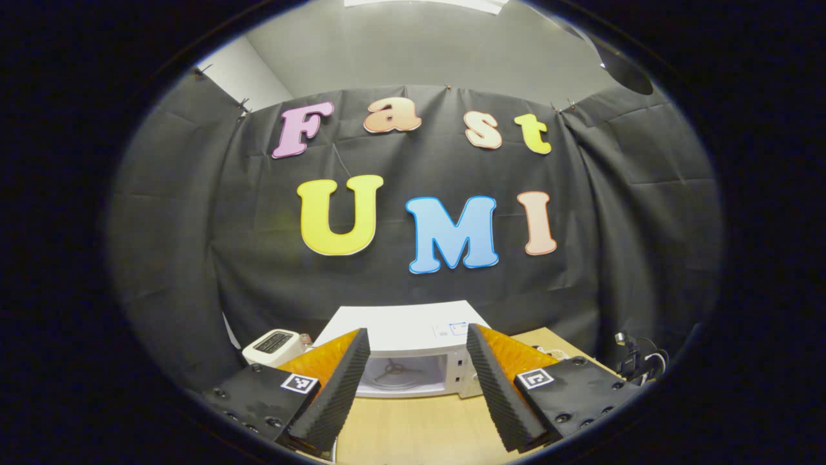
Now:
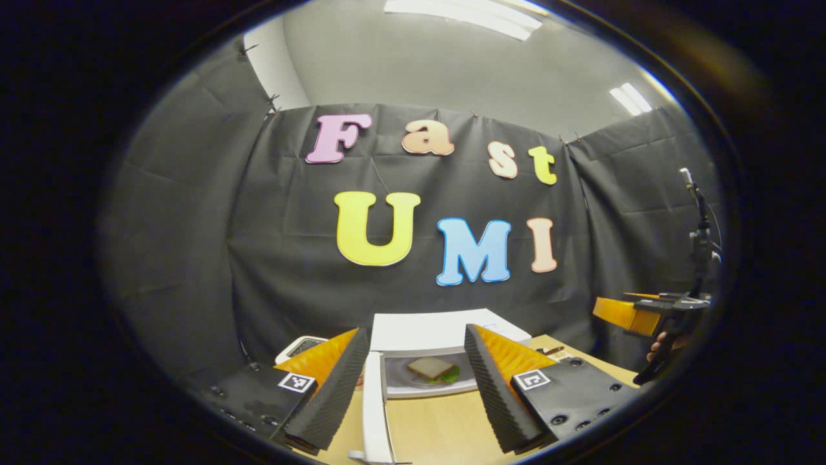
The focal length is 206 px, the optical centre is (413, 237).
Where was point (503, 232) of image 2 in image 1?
[486, 209]
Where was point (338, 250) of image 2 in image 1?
[303, 242]
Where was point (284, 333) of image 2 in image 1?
[266, 327]
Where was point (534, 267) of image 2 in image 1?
[528, 249]
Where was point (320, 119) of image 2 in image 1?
[284, 114]
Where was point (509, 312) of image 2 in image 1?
[498, 303]
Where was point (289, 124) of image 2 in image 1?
[257, 125]
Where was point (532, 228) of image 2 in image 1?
[524, 204]
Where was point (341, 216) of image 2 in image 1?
[304, 206]
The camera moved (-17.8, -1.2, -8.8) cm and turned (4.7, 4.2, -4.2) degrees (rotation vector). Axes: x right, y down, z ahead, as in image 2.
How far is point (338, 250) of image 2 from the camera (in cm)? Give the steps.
In image 1: (303, 242)
Lens distortion: too large to triangulate
Estimated depth: about 75.9 cm
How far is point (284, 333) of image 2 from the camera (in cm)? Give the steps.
In image 1: (266, 327)
Lens distortion: too large to triangulate
Estimated depth: about 64.9 cm
